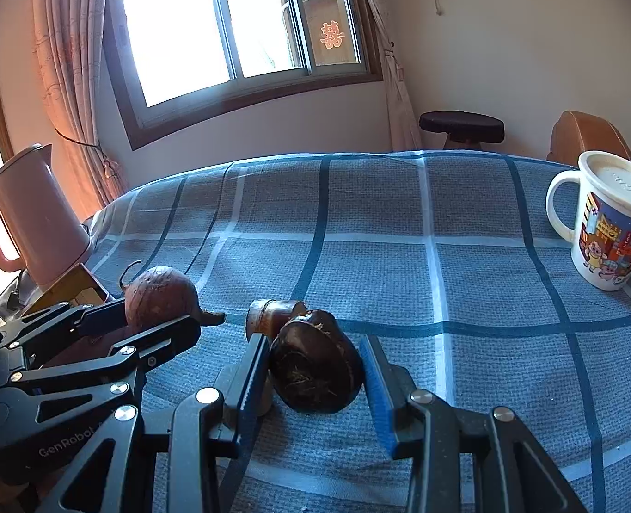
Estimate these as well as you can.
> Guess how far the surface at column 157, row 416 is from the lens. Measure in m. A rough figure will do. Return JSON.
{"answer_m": 0.07}
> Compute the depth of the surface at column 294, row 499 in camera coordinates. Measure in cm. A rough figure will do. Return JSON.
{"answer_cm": 10}
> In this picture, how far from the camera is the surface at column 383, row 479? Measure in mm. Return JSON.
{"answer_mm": 100}
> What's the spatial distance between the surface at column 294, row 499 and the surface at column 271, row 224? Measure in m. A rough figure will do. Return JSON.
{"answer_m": 0.25}
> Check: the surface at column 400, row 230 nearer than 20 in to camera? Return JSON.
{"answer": true}
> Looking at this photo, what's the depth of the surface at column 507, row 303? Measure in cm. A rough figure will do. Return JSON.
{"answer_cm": 17}
